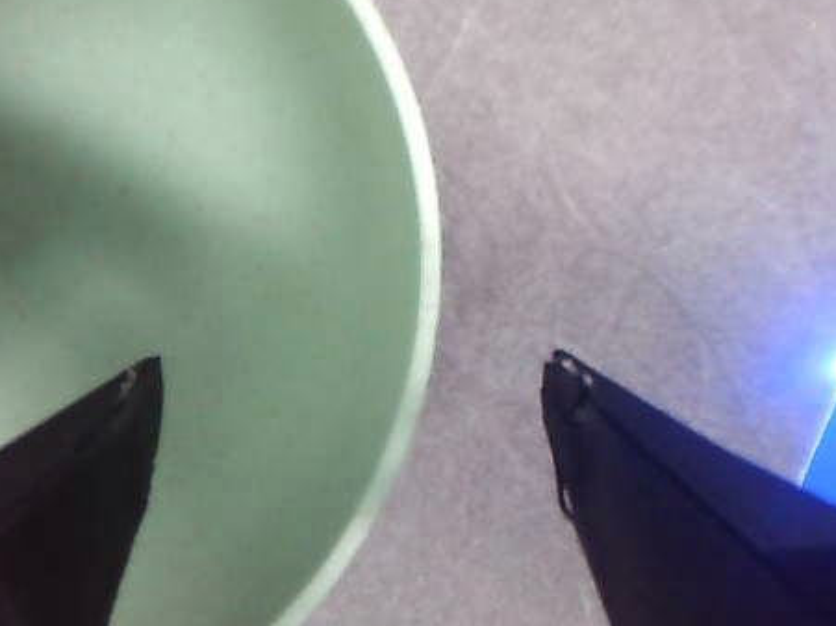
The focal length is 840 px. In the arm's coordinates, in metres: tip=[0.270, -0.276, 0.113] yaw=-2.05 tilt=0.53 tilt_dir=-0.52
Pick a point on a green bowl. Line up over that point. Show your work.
Green bowl: pixel (26, 136)
Where the gripper would land: (353, 380)
Offset right in the image ≈ -0.080 m
Offset up in the image ≈ 0.058 m
Image right, in the arm's axes = (cos(yaw), sin(yaw)) = (cos(-2.05), sin(-2.05)) = (-0.461, -0.887)
Image up, in the arm's axes = (-sin(yaw), cos(yaw)) = (0.887, -0.461)
Move = offset right × image right + offset up × image up = -0.080 × (-0.461, -0.887) + 0.058 × (0.887, -0.461) = (0.088, 0.044) m
New position = tip + move = (0.270, -0.276) + (0.088, 0.044) = (0.358, -0.232) m
Distance to move = √(0.088² + 0.044²) = 0.098 m
Lined up already (within 0.02 m)? 0.098 ≥ 0.02, so no
